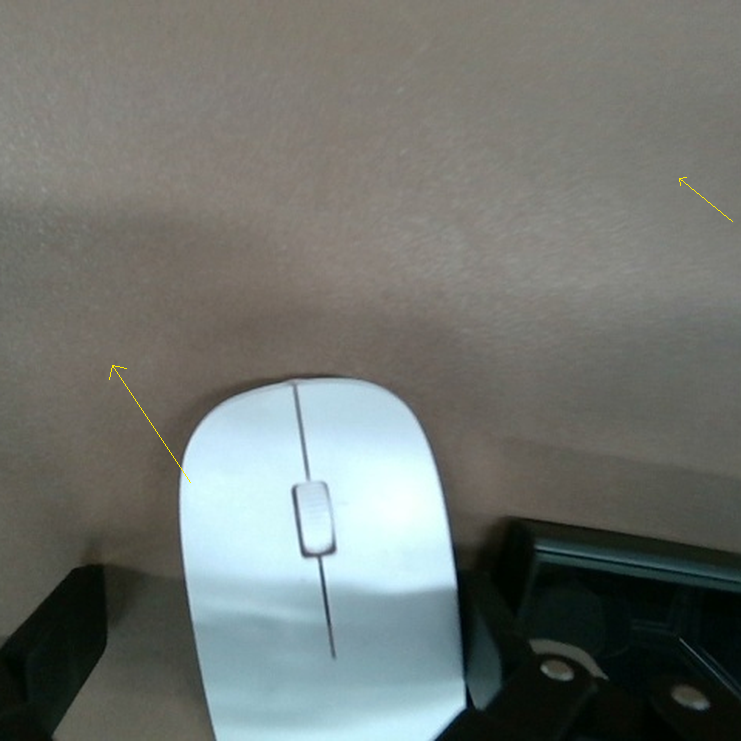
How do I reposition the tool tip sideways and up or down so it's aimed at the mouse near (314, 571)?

10 millimetres right, 26 millimetres up.

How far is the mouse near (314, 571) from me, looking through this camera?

123 millimetres.

